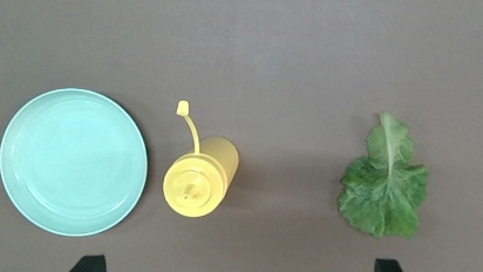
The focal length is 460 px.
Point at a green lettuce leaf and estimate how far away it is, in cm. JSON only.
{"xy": [382, 194], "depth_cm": 60.9}
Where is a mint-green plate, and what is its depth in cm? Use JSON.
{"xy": [73, 158], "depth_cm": 61.6}
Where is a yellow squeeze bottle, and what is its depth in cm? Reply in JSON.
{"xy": [197, 179], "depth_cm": 44.8}
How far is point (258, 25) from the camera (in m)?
0.612
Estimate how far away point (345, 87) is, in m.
0.615
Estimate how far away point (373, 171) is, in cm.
60.9
